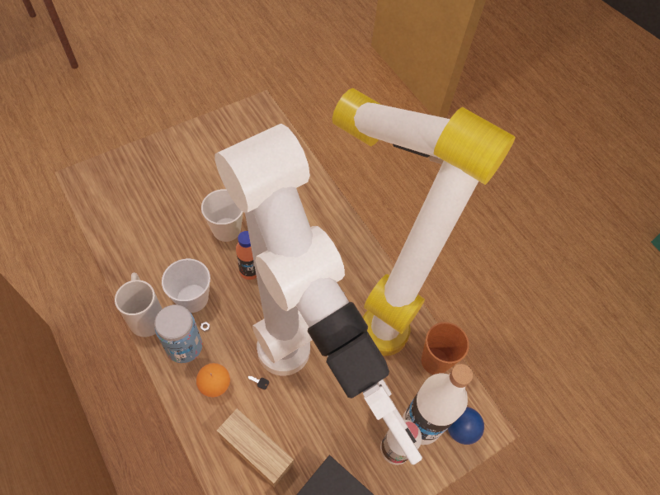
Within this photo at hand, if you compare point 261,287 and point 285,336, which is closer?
point 261,287

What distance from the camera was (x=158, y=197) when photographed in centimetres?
132.1

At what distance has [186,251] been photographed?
4.123 feet

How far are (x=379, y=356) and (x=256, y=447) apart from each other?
43.8cm

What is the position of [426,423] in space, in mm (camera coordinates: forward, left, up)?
(967, -160, -290)

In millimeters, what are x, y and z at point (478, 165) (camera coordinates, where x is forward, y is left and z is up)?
(781, -197, 109)

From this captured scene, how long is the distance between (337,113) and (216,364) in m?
0.51

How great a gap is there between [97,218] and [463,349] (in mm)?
821

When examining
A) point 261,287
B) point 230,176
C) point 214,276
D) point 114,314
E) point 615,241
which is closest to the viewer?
point 230,176

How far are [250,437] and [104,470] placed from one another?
79.2 centimetres

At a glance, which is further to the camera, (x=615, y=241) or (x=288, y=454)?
(x=615, y=241)

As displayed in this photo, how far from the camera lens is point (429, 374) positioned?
1152mm

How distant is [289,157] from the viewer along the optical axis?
67.5 cm

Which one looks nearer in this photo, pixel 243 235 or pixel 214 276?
pixel 243 235

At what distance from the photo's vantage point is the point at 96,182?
52.40 inches

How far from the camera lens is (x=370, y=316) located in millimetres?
1168

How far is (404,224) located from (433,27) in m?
0.72

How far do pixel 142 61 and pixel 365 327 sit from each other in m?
2.09

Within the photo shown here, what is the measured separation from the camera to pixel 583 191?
7.309 ft

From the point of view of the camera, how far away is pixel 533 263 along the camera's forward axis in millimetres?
2057

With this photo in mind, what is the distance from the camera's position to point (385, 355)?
115.7 cm

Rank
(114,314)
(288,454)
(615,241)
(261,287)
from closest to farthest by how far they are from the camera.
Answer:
(261,287)
(288,454)
(114,314)
(615,241)

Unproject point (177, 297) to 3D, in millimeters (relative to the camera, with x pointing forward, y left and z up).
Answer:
(1198, 311, -102)
